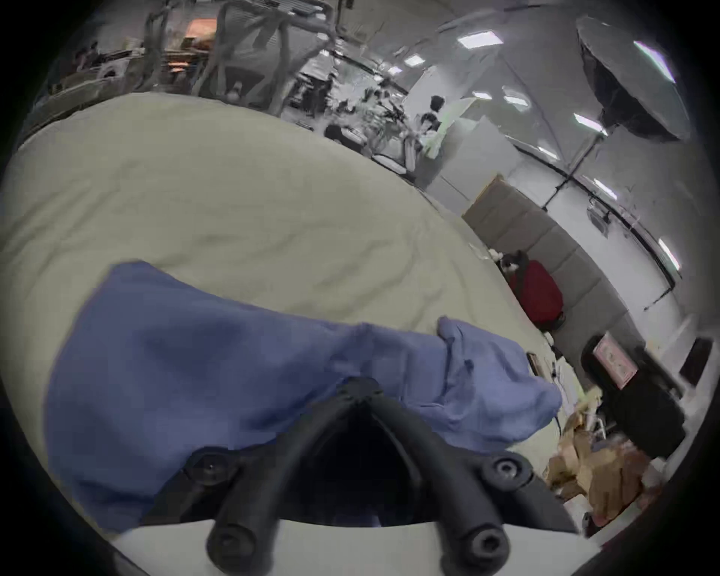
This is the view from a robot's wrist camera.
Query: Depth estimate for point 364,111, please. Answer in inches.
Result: Point 364,111 sits about 104.5 in away.
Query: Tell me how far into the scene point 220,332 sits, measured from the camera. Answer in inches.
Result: Depth: 4.0 in.
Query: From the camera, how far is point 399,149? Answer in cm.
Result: It's roughly 279.5 cm from the lens.
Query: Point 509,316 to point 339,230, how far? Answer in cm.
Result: Somewhere around 47.7 cm.
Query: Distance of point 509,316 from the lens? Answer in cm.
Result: I'd say 46.0 cm.
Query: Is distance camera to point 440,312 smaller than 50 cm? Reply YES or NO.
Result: YES
